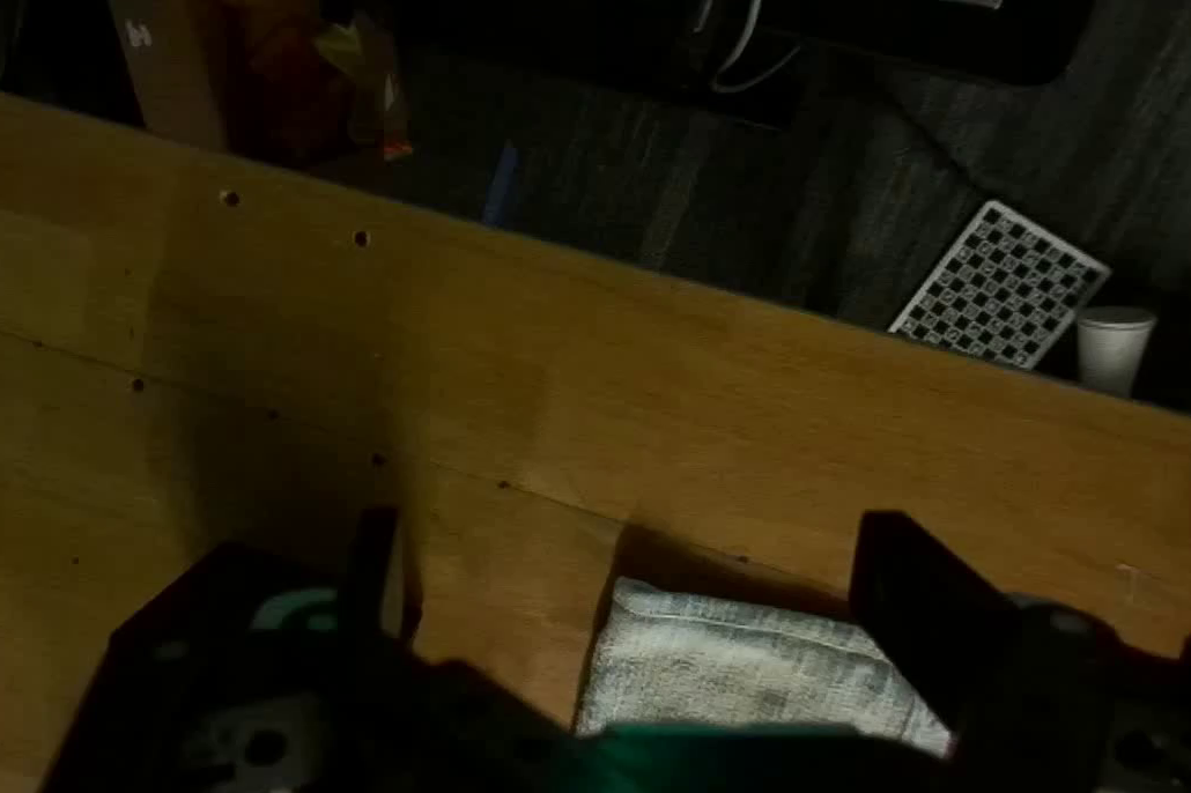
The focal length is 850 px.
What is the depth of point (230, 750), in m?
0.111
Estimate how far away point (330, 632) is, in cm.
11.3
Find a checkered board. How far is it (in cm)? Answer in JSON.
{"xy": [999, 288], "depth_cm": 118.5}
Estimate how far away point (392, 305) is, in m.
0.490
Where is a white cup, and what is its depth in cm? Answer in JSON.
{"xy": [1114, 346], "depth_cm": 112.1}
